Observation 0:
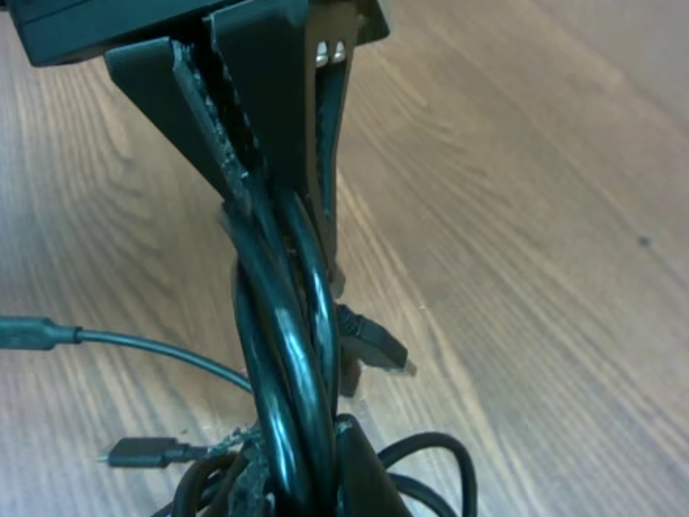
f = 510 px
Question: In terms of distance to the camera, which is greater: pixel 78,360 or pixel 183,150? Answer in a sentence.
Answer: When pixel 78,360 and pixel 183,150 are compared by camera distance, the farther is pixel 78,360.

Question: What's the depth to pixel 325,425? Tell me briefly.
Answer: Pixel 325,425 lies at roughly 8.3 cm from the camera.

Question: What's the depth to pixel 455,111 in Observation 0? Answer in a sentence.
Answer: The z-distance from the camera to pixel 455,111 in Observation 0 is 50.2 cm.

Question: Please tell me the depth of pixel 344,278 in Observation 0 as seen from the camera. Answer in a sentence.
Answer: From the look of it, pixel 344,278 in Observation 0 is 36.8 cm from the camera.

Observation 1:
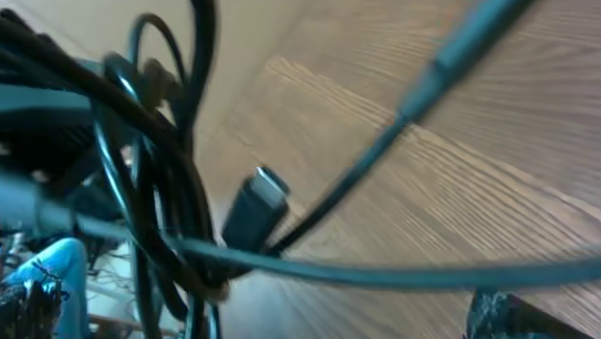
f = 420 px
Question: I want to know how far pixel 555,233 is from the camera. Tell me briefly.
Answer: The picture puts pixel 555,233 at a depth of 31.5 cm.

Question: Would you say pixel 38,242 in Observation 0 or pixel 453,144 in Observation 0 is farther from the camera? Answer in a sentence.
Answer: Looking at pixel 38,242 in Observation 0 and pixel 453,144 in Observation 0, the one further back is pixel 453,144 in Observation 0.

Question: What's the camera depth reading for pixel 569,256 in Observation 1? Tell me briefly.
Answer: The depth of pixel 569,256 in Observation 1 is 30.0 cm.

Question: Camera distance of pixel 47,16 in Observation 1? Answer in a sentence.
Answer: Measured from the camera, pixel 47,16 in Observation 1 is 69.5 cm away.

